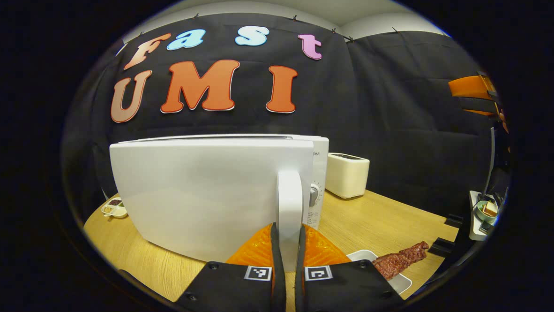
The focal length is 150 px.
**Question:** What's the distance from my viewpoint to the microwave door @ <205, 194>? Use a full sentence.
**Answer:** The camera's distance to the microwave door @ <205, 194> comes out to 14.0 cm.

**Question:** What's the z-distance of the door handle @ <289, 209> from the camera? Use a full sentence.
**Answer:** The distance from the camera to the door handle @ <289, 209> is 11.2 cm.

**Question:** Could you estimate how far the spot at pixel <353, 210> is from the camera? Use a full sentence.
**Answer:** Along the camera's viewing axis, the spot at pixel <353, 210> is 39.5 cm out.

